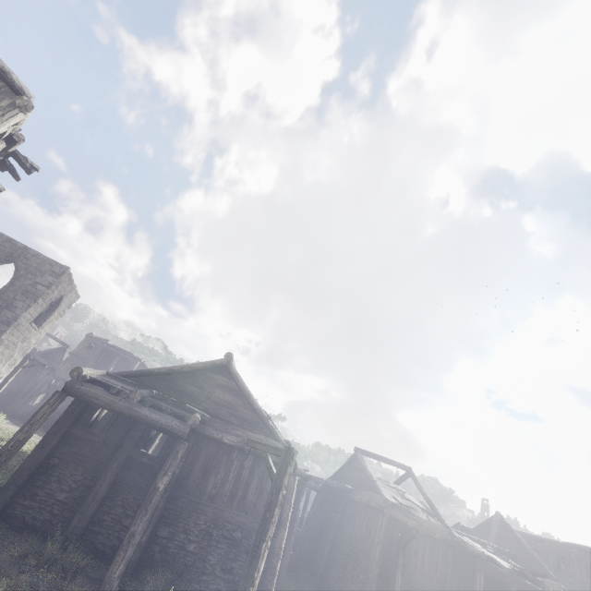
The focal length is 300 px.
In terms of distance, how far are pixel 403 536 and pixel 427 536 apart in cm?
377

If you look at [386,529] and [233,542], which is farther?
[386,529]

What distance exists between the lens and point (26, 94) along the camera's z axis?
27.4 ft

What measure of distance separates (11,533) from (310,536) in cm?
2114

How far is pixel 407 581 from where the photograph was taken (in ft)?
56.1

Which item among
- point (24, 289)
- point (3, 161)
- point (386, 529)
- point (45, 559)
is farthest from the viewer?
point (24, 289)

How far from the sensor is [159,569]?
9.51 m

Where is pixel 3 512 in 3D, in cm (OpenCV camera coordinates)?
(-969, 721, 980)

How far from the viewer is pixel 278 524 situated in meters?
11.8

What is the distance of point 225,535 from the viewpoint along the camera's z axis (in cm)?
1123

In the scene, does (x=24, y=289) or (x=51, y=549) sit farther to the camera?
(x=24, y=289)

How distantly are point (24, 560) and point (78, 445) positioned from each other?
3649 millimetres

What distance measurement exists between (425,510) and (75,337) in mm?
78927

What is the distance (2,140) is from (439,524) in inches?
1150

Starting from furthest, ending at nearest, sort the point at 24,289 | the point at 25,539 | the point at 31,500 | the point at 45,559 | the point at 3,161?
the point at 24,289
the point at 3,161
the point at 31,500
the point at 25,539
the point at 45,559

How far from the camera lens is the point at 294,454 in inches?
294

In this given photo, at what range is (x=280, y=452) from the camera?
25.1 ft

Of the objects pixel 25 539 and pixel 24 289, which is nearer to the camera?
pixel 25 539

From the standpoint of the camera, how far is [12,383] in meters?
31.0

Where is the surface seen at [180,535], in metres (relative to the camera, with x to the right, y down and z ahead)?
(-4.22, 8.80, 10.85)

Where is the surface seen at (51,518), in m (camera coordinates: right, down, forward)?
(-8.35, 7.62, 10.10)

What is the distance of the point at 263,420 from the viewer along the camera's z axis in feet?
44.4

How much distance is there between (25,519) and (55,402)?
4.04m
